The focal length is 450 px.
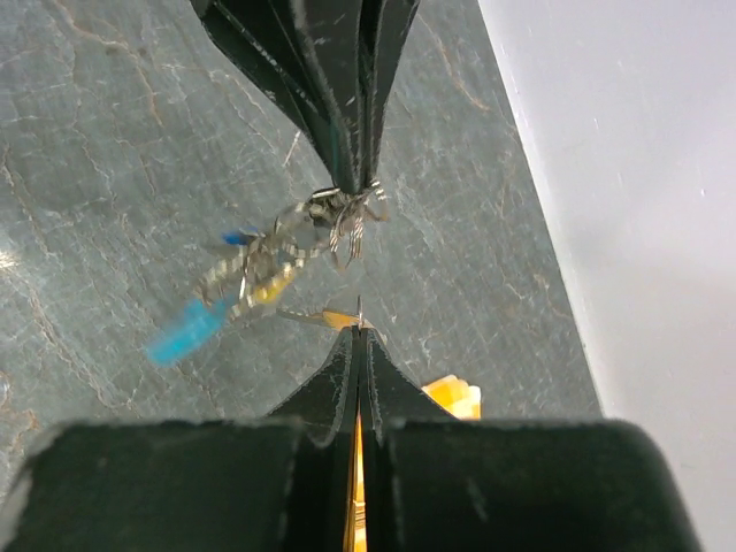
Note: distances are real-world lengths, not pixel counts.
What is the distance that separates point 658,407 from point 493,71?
554 millimetres

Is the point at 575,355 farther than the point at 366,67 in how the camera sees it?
Yes

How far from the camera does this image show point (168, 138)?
39.9cm

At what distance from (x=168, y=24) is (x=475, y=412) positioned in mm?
516

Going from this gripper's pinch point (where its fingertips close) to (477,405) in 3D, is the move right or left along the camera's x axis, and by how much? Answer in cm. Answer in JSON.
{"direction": "right", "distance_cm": 13.3}

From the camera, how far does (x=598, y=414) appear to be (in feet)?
2.21

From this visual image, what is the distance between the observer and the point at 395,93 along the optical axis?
56.1cm

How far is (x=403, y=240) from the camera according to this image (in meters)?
0.53

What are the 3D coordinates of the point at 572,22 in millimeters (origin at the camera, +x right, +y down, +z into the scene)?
(286, -354, 618)

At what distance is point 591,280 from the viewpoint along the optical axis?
68.2cm

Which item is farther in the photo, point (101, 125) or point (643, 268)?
point (643, 268)

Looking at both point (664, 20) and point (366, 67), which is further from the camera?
point (664, 20)

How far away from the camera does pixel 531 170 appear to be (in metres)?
0.69

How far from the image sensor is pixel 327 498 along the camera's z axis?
53 millimetres

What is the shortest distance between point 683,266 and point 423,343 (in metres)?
0.37

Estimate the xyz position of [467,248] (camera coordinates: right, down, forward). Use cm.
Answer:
(13.1, -3.6, 58.1)

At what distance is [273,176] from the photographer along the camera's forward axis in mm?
449

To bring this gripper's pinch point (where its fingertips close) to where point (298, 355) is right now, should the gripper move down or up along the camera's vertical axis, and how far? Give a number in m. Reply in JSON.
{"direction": "down", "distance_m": 0.055}

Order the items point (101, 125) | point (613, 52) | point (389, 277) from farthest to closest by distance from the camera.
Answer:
point (613, 52) → point (389, 277) → point (101, 125)

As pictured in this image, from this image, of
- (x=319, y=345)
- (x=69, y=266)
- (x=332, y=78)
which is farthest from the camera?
(x=319, y=345)

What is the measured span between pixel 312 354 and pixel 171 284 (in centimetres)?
14.4

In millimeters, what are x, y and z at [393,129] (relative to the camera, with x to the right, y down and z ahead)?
(34, -180, 548)

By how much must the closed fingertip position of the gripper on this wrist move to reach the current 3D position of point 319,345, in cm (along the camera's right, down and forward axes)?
(-4.4, 4.7, 29.4)

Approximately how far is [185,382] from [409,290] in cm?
25.8

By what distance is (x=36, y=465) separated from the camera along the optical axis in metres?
0.03

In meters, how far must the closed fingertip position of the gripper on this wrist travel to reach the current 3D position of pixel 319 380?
0.05

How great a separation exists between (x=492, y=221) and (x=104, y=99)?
469mm
